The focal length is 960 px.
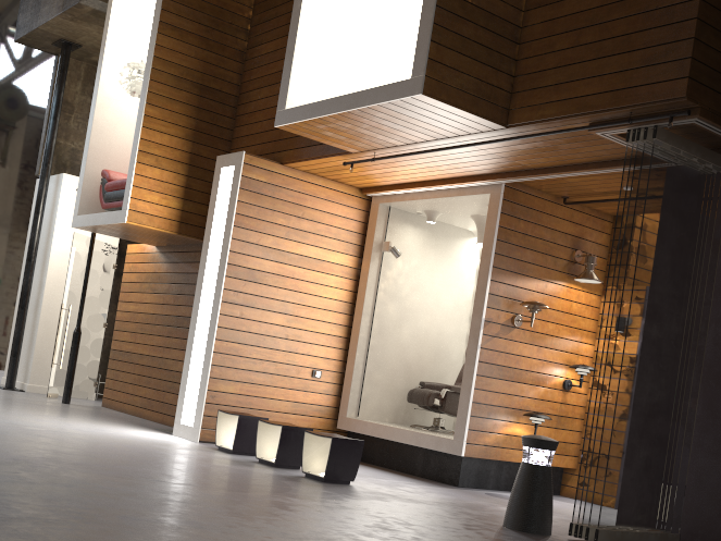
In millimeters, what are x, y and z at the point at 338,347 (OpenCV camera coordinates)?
(-248, 879, 10939)

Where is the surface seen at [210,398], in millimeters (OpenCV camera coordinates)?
(-1564, 1336, 9906)

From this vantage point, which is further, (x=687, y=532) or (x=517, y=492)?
(x=687, y=532)

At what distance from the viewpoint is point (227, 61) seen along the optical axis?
449 inches

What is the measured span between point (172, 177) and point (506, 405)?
4.51m

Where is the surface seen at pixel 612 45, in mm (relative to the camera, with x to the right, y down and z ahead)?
(1809, -1613, 7225)

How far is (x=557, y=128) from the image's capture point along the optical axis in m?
7.74

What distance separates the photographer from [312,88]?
8.99 metres

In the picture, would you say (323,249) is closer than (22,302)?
Yes

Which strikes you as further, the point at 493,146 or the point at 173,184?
the point at 173,184

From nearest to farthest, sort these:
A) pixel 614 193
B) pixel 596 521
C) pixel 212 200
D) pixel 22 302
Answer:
pixel 596 521 < pixel 614 193 < pixel 212 200 < pixel 22 302

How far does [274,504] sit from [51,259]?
8.63 meters

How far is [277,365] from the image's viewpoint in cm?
1043

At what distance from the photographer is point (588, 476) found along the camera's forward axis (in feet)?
22.6

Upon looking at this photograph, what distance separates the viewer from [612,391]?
6933 millimetres

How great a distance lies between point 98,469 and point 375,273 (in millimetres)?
5160

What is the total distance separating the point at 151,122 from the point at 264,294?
236 centimetres

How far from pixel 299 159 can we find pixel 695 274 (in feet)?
14.4

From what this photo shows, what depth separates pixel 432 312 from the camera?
11.6 meters

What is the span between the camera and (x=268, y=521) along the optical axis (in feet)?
17.8

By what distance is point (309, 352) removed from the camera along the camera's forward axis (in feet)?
35.1

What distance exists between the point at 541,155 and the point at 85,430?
16.3 feet

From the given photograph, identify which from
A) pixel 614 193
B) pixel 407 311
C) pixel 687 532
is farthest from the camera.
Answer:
pixel 407 311
